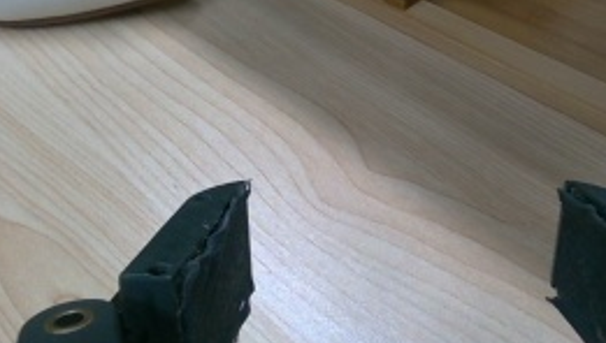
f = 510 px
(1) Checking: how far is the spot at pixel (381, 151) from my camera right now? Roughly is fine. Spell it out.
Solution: twenty-two centimetres
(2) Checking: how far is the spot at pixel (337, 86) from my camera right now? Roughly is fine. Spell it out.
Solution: twenty-five centimetres
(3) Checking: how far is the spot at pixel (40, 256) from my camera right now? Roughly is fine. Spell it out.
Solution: twenty-one centimetres
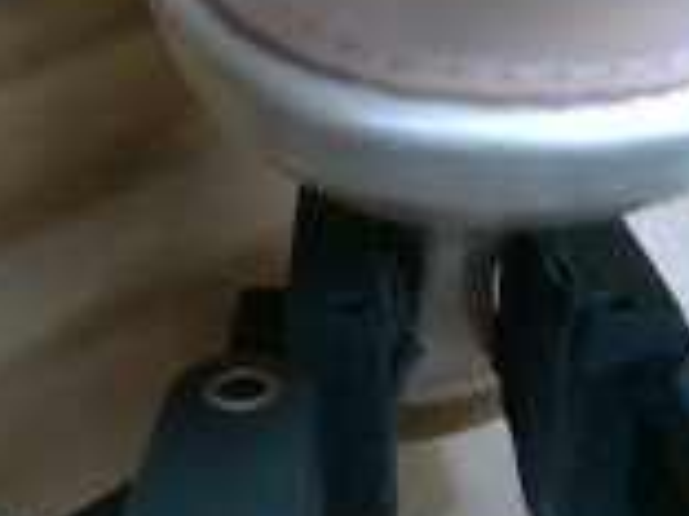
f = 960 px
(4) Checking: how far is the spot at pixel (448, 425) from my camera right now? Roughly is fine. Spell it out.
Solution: eleven centimetres
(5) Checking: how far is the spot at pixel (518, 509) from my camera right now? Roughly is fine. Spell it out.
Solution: twelve centimetres
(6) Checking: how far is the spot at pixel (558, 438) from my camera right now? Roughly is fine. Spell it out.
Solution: eight centimetres
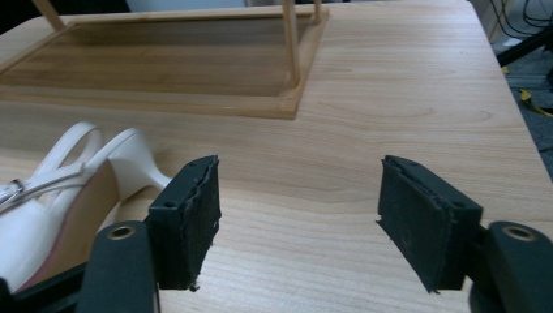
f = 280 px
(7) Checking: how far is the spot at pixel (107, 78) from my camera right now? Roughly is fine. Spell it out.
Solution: thirty-five centimetres
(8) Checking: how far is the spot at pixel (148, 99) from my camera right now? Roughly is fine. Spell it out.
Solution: thirty centimetres
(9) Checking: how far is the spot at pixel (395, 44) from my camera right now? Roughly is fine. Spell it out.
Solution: thirty-one centimetres
